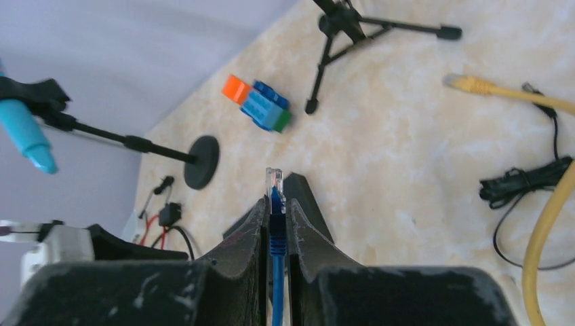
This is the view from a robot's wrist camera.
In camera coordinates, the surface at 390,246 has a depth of twenty-nine centimetres.
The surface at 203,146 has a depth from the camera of fifty-seven centimetres.
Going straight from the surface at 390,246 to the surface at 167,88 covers sixty-three centimetres.
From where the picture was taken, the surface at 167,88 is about seventy centimetres away.
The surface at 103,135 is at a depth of forty-six centimetres.
